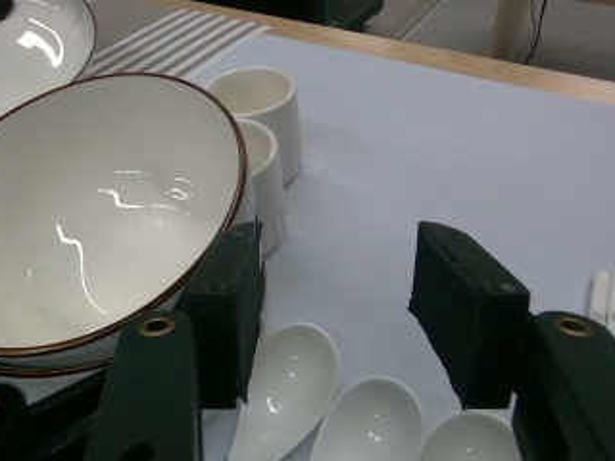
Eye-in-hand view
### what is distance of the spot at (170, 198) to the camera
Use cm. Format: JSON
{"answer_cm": 19.9}

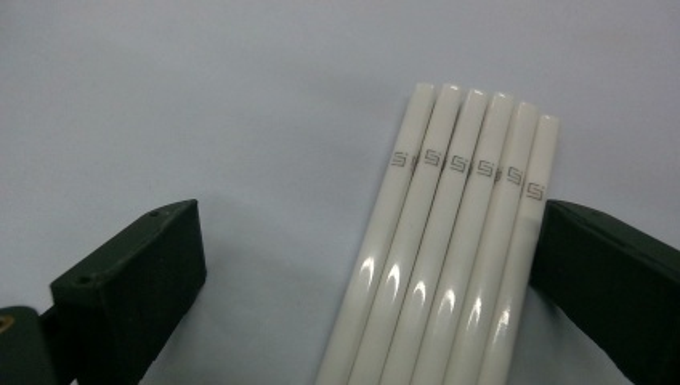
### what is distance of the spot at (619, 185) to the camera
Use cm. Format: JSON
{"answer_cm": 10.7}

